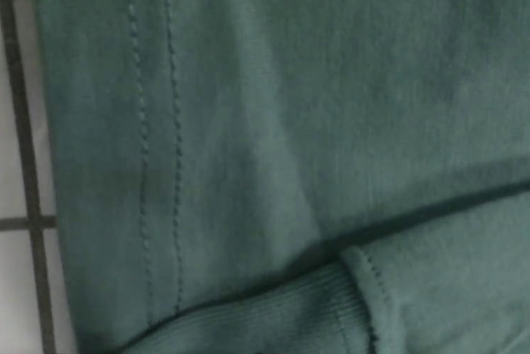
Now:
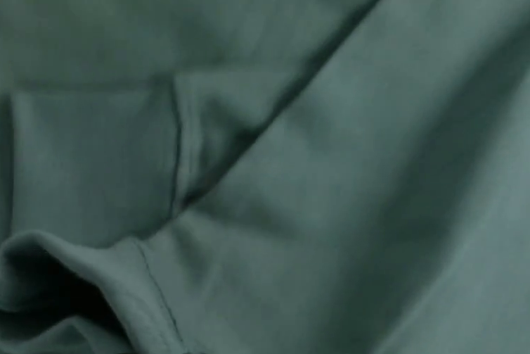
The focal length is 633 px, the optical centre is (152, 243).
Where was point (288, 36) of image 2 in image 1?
out of view
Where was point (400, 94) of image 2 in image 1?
out of view
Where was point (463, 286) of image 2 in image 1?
out of view
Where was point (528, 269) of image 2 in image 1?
out of view
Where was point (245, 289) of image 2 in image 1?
out of view
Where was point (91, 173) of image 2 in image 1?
out of view
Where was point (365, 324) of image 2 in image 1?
out of view
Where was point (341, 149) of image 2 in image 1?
out of view
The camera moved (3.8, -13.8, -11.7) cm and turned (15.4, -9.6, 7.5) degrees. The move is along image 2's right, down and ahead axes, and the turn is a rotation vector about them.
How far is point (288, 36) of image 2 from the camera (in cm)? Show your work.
Same point in image 1: out of view, so can't triangulate
Depth by eye ≈ 21.0 cm
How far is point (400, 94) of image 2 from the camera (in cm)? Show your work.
Same point in image 1: out of view, so can't triangulate
Depth by eye ≈ 21.0 cm
